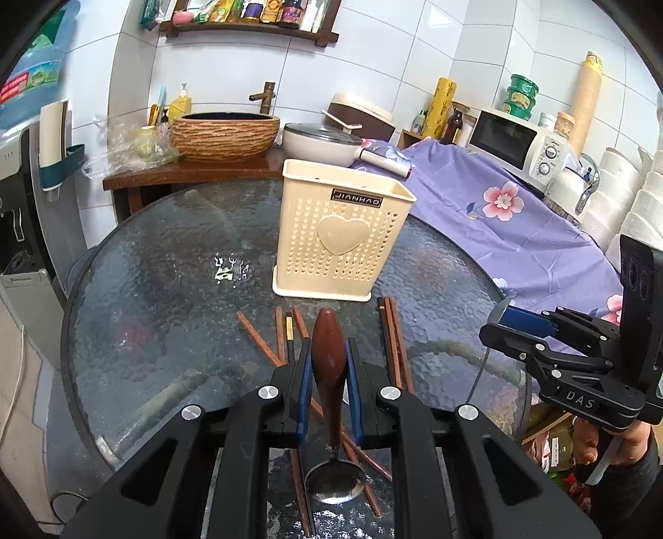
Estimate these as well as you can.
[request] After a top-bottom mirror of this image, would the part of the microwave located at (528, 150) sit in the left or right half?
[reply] Right.
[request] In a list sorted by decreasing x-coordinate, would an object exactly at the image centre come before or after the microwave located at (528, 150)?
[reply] After.
